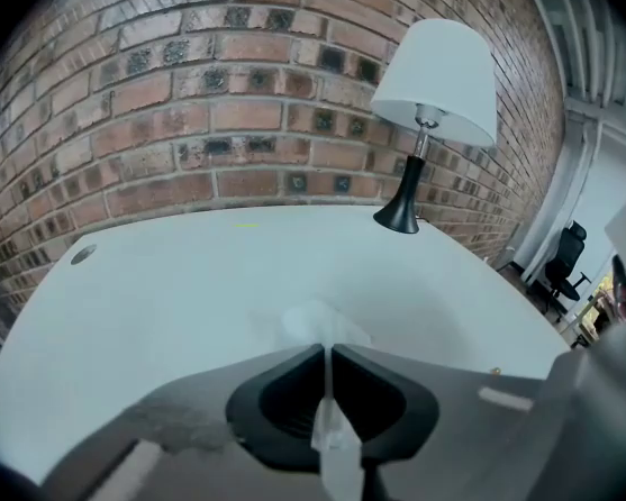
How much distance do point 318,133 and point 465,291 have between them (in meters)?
0.349

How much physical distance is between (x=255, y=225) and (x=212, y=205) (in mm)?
117

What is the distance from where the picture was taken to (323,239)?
0.242 meters

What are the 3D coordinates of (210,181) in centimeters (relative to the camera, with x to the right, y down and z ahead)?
(-18.4, -12.6, 27.4)

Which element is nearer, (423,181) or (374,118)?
(374,118)

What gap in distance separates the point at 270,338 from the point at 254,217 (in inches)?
8.62

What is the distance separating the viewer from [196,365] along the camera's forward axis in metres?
0.090

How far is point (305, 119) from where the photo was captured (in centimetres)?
26.3

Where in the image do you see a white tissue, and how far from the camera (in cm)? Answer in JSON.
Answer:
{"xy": [320, 327], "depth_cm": 12.8}

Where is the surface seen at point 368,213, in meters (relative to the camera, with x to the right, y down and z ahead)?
(0.117, -0.079, 0.349)

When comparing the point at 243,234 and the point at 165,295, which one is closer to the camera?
the point at 165,295

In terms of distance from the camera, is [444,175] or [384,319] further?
[444,175]

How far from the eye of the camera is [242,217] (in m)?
0.283

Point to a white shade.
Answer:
(435, 80)

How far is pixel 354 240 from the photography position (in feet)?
0.814

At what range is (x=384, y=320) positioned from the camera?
0.135 metres

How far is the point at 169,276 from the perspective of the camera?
155mm

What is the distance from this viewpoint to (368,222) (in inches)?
12.19

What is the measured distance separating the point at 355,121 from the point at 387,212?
0.191m
